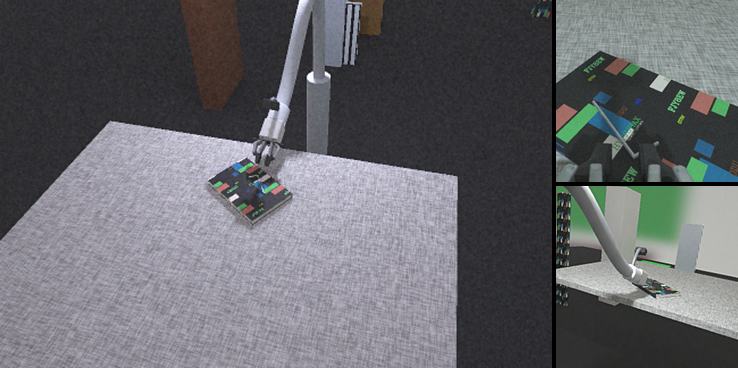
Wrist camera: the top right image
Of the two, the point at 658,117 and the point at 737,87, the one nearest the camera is the point at 658,117.
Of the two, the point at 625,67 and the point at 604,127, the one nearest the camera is the point at 604,127.
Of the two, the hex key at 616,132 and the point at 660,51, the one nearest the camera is the hex key at 616,132.
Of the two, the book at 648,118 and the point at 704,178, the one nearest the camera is the point at 704,178.
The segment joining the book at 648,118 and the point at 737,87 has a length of 15.0 centimetres.
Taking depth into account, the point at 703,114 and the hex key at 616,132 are 9.7 centimetres apart.
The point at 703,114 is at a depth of 23.6 centimetres.
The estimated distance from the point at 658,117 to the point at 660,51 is 15.4 centimetres.
